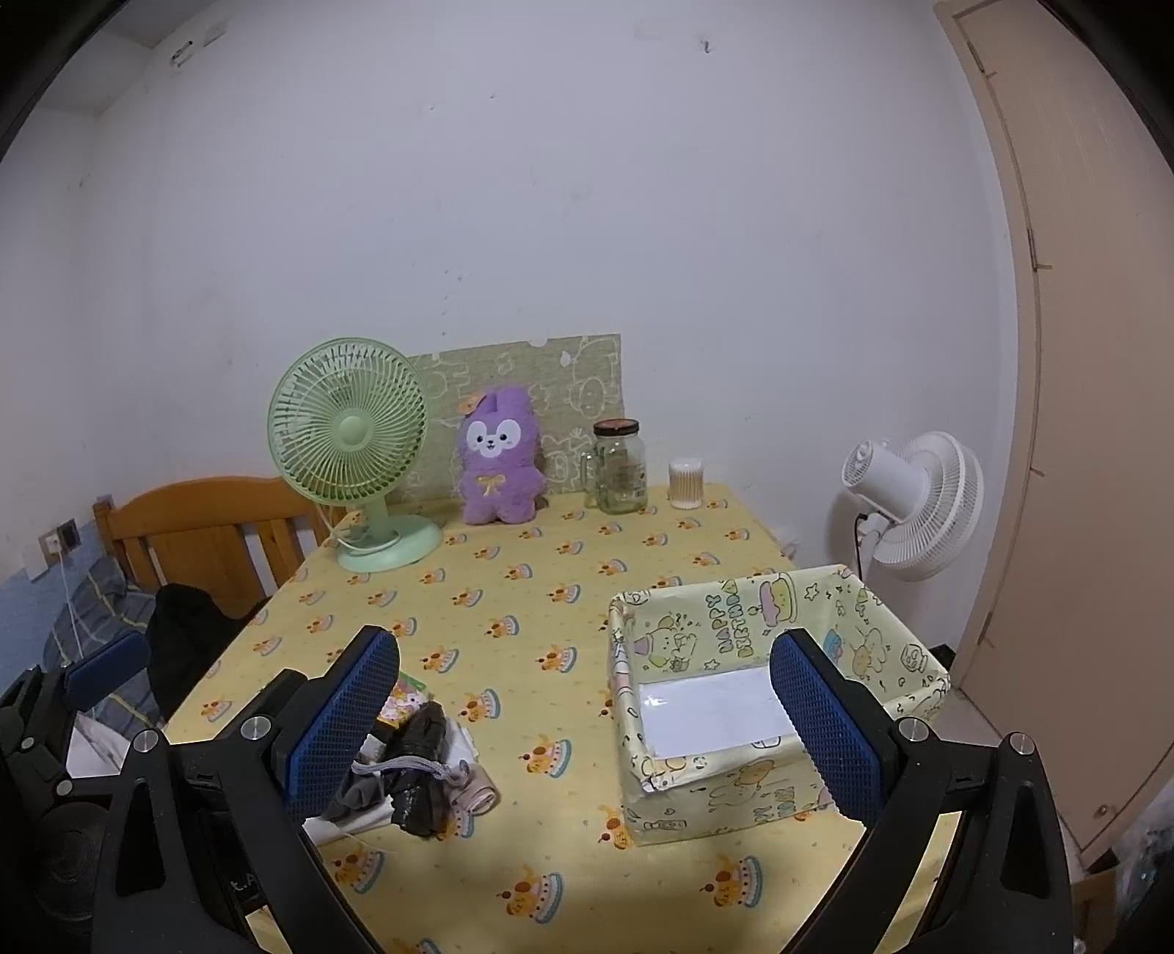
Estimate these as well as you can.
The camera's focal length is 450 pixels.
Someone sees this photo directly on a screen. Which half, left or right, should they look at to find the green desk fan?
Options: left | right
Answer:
left
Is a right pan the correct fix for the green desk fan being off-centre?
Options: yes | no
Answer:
no
